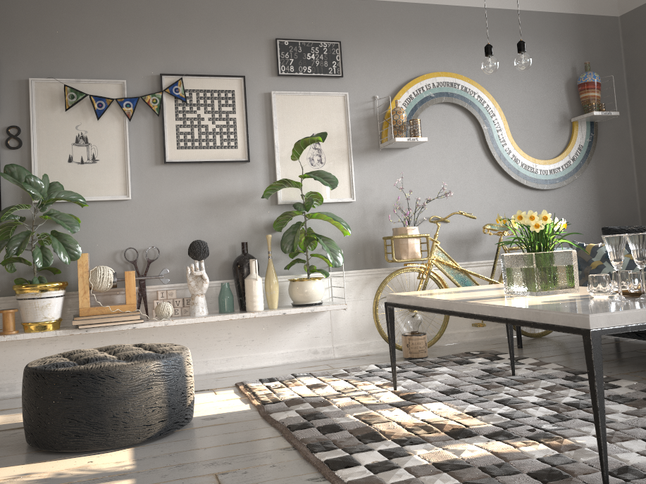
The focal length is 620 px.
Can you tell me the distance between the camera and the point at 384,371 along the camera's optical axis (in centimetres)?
371

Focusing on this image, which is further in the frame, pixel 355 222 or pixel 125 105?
pixel 355 222

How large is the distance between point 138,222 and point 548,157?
3.26 metres

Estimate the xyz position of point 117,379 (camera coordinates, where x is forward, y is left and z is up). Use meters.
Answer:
(2.53, 0.82, -0.55)

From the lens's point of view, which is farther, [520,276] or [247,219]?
[247,219]

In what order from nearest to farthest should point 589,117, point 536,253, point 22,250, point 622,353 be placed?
point 536,253 → point 22,250 → point 622,353 → point 589,117

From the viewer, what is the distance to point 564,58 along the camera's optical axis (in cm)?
517

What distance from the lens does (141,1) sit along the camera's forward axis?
410 centimetres

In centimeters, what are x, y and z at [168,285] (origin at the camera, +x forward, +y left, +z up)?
(407, 100, -29)

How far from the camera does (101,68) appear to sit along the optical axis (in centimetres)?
400

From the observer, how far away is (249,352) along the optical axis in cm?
424

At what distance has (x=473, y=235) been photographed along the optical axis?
4824 mm

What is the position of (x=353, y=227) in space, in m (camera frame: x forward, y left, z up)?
(4.52, -0.22, 0.11)

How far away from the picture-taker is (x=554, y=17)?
16.9 feet

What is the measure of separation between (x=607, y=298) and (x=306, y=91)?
2.75 m

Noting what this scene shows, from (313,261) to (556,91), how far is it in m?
2.53

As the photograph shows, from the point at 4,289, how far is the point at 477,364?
288 centimetres

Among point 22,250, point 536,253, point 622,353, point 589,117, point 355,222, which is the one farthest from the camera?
point 589,117

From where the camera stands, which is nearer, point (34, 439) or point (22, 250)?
point (34, 439)

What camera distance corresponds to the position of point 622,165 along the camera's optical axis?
17.4ft

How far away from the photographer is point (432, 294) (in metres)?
2.96

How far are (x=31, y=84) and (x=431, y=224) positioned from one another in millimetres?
2919

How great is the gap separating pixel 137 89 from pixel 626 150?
4037 mm
